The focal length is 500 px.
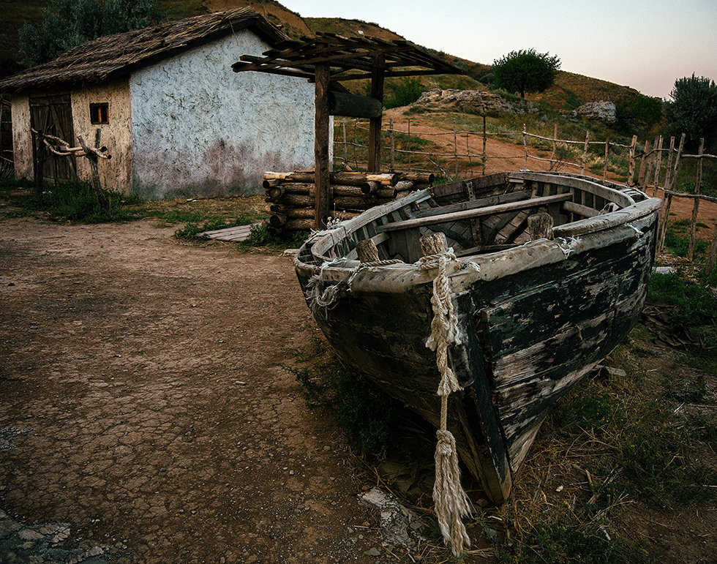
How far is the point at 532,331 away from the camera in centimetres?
228

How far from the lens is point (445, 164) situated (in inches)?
658

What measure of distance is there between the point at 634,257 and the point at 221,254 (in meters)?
6.06

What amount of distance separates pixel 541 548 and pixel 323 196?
19.6ft

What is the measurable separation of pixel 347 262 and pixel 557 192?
3.95 metres

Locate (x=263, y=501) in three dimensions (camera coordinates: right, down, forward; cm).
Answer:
(-47, 109, 247)

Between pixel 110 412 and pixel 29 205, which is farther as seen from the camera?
pixel 29 205

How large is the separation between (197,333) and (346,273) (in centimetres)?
273

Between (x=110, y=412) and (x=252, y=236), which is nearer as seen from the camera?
(x=110, y=412)

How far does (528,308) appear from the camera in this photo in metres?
2.23

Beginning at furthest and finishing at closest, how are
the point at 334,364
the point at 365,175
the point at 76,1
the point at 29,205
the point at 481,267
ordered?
1. the point at 76,1
2. the point at 29,205
3. the point at 365,175
4. the point at 334,364
5. the point at 481,267

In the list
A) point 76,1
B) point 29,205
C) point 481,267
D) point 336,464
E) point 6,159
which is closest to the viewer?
point 481,267

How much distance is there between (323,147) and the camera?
706 centimetres

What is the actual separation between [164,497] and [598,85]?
59.0 m

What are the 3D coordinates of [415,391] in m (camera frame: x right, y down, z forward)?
(0.28, 0.54, 2.43)

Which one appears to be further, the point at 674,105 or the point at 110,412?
the point at 674,105

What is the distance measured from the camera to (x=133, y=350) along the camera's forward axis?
420 centimetres

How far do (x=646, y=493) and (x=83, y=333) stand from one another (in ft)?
14.6

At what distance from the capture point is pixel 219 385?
3650 mm

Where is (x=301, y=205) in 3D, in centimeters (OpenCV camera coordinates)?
(-94, -125, 812)

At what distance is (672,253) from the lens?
25.6 feet

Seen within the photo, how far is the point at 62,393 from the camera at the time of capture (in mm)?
3412

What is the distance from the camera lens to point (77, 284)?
5.90m
